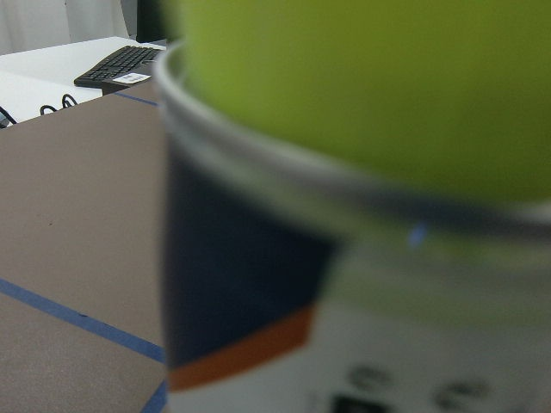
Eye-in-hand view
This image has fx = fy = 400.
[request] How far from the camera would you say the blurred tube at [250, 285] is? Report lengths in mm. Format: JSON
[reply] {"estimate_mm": 131}
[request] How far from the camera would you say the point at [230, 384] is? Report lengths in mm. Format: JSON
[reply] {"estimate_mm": 125}
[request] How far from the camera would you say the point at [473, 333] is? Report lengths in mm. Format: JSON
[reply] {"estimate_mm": 115}
